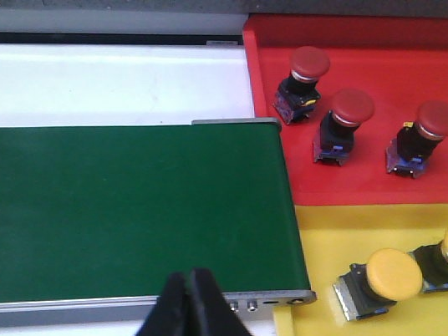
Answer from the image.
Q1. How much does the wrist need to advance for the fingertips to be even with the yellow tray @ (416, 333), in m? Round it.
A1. 0.18m.

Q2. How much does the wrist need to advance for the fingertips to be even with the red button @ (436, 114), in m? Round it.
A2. 0.26m.

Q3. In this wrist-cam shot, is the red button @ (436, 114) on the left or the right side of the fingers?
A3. Right.

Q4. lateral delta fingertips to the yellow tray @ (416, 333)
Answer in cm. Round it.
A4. 19cm to the right.

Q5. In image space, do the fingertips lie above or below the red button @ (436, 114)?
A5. Below.

